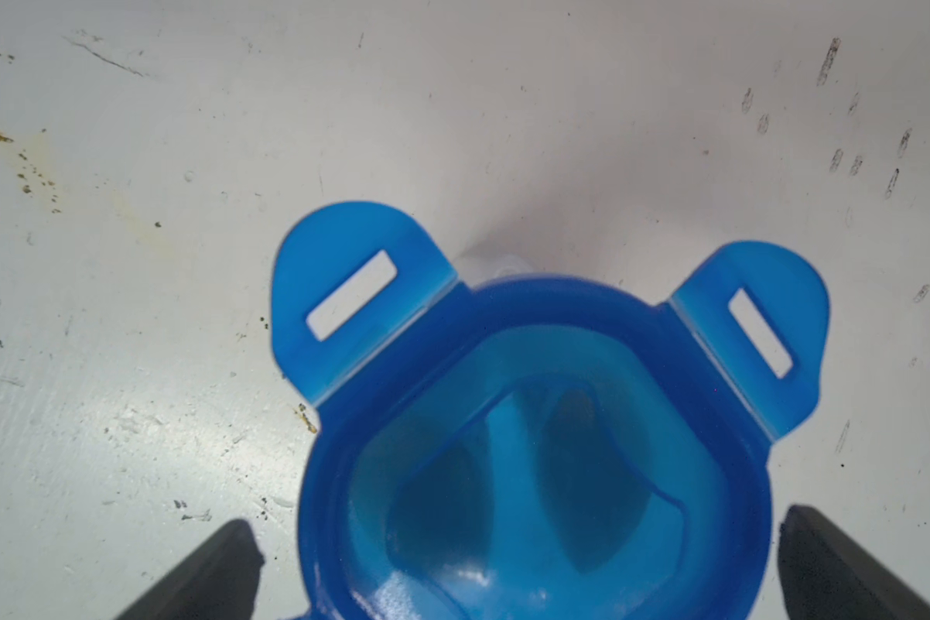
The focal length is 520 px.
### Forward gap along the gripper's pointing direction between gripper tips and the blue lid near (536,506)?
0.3 in.

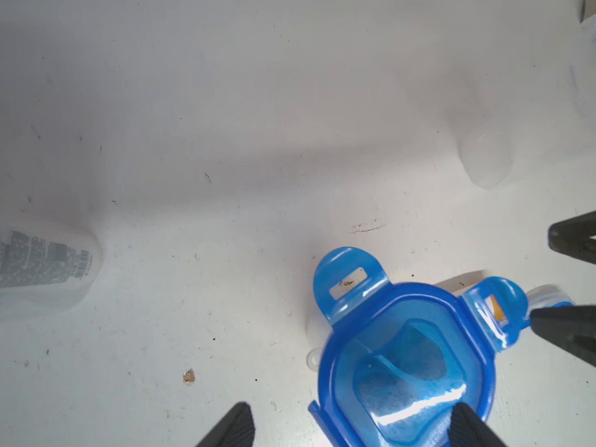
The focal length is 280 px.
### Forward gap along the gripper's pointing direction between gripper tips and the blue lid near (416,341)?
1.7 in.

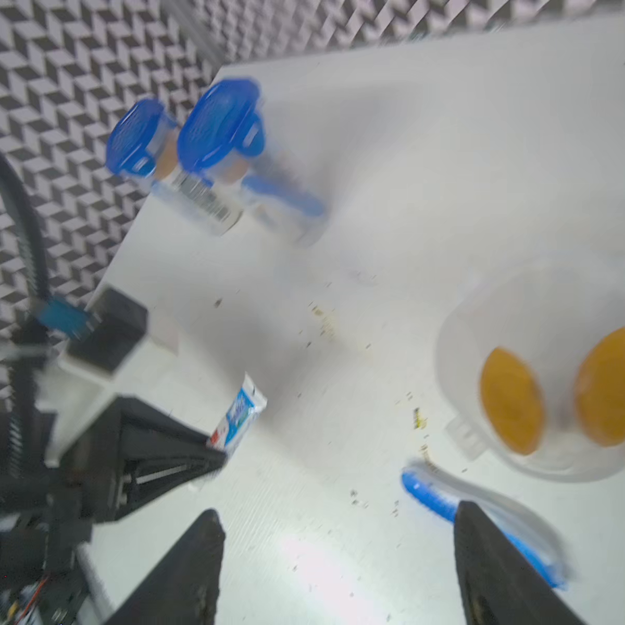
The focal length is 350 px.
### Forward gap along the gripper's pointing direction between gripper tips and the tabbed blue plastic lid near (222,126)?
10.1 in.

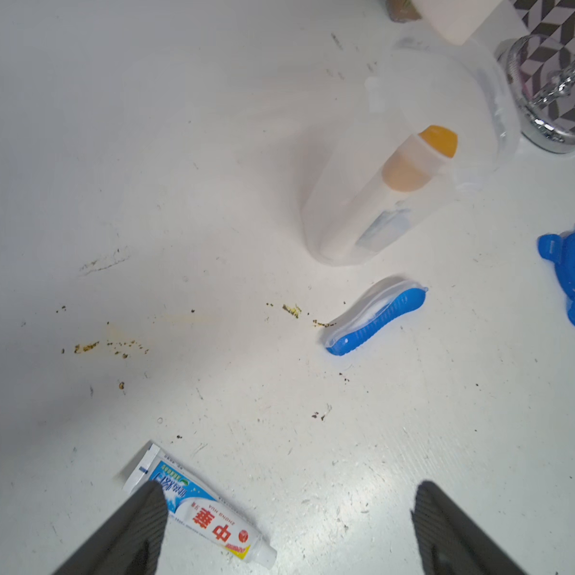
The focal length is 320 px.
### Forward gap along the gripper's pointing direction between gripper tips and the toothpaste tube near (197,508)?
2.6 in.

